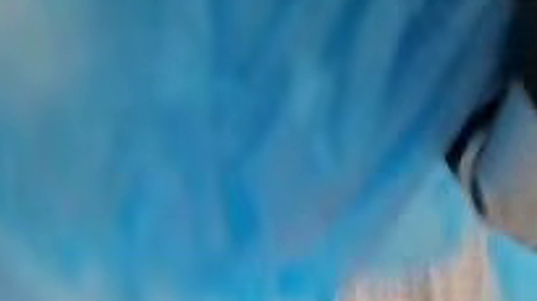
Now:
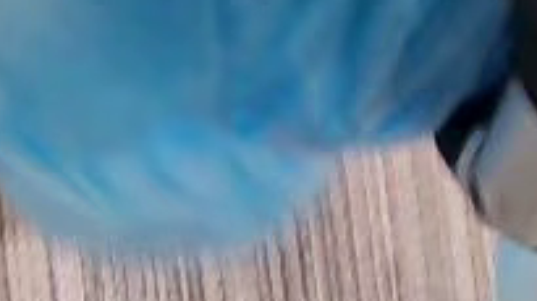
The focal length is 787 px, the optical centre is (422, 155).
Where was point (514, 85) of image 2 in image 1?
on the gripper
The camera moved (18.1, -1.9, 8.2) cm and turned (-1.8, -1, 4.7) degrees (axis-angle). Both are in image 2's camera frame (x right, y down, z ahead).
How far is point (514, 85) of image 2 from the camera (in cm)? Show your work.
In image 1: it moves with the camera, so can't triangulate
Depth by eye ~ 8.8 cm
